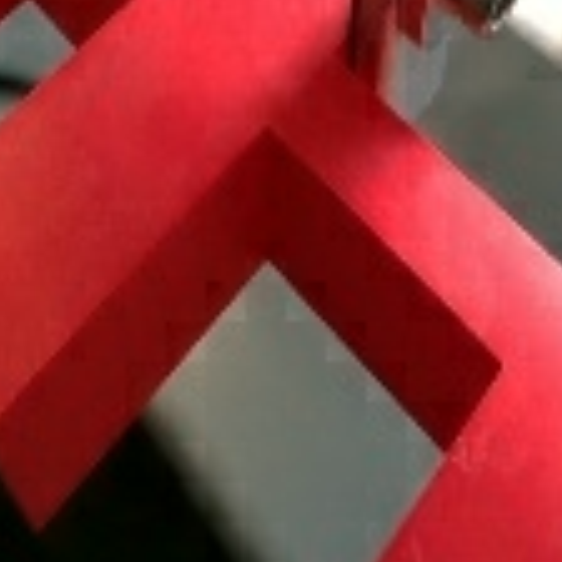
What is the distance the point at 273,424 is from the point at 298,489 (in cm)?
2.9

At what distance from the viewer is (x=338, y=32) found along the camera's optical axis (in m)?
0.127

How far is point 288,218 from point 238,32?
24mm

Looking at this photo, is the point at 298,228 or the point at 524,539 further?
the point at 298,228

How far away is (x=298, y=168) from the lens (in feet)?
0.384

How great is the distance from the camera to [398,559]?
0.095 meters

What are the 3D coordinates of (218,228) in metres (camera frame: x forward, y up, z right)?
(0.119, 0.006, -0.010)

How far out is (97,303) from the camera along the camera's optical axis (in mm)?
107

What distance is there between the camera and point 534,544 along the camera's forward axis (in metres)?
0.096

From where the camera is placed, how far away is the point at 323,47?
0.125 m

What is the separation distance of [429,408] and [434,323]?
1.4 centimetres

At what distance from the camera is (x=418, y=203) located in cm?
11.4

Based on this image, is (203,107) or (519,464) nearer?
(519,464)

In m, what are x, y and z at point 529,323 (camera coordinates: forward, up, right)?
(0.107, -0.004, 0.034)

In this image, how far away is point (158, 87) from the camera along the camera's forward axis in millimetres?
121

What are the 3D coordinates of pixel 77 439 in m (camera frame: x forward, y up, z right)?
(0.116, -0.017, -0.030)

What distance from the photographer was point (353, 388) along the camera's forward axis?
1.294ft

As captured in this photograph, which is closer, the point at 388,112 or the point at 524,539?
the point at 524,539
